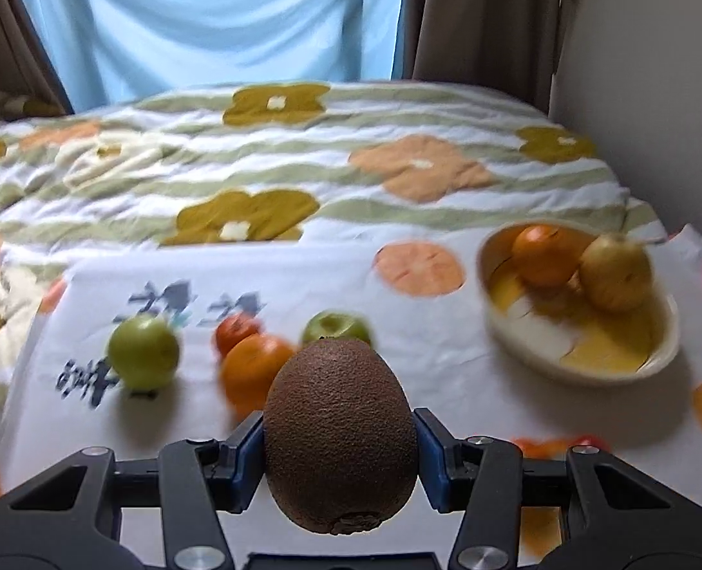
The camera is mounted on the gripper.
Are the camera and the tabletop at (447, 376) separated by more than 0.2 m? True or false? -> true
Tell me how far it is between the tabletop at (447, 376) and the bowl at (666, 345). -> roughly 0.196 m
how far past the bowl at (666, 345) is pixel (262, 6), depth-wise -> roughly 1.051 m
